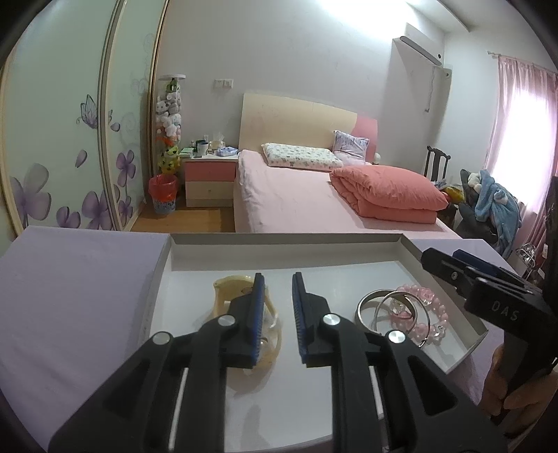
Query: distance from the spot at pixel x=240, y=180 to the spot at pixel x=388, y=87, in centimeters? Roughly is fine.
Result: 203 centimeters
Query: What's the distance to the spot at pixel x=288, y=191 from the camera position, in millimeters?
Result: 1255 millimeters
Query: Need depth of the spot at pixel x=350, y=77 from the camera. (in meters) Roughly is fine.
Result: 1.72 meters
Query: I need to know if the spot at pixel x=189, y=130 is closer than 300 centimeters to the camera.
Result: yep
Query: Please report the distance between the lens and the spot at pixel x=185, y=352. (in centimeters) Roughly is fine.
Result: 6 centimeters
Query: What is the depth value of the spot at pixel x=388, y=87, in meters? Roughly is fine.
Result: 1.82 meters
